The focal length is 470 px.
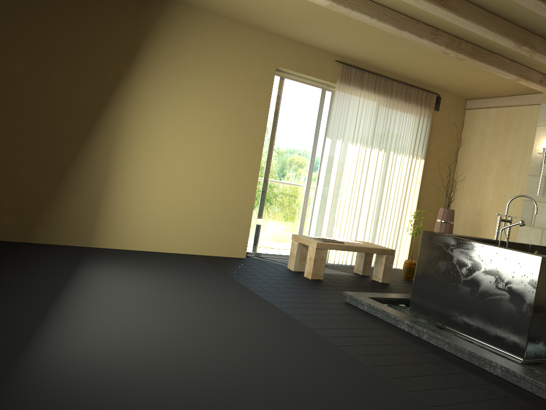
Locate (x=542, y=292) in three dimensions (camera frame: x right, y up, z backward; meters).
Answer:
(1.81, -0.63, -3.17)

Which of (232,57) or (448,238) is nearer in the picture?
(448,238)

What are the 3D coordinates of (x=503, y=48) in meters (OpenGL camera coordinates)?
(2.33, 1.51, -4.78)

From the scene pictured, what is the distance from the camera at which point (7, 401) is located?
1.74 metres

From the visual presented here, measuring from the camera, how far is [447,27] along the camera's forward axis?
14.7 feet

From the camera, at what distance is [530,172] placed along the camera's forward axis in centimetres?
580

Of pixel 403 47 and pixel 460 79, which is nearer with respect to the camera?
pixel 403 47

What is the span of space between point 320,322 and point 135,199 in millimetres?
2528

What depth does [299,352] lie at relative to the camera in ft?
9.00

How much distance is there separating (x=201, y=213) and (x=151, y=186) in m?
0.64

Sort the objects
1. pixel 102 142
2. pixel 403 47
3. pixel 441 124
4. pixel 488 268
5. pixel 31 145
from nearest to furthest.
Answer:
1. pixel 488 268
2. pixel 31 145
3. pixel 102 142
4. pixel 403 47
5. pixel 441 124

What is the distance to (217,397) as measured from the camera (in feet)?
6.64

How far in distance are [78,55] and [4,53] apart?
0.63 metres

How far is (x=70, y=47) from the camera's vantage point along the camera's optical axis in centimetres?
455

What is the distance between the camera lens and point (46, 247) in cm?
445

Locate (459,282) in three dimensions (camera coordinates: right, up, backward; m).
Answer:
(1.45, -0.66, -3.66)

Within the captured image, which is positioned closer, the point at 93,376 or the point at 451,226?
the point at 93,376

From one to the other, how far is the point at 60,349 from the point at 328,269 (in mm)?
3947

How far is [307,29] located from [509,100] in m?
3.23

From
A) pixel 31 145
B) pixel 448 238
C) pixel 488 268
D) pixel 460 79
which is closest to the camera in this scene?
pixel 488 268

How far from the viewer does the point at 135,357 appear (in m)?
2.30

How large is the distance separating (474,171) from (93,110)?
5.23 meters

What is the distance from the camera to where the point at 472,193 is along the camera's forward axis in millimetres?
6877
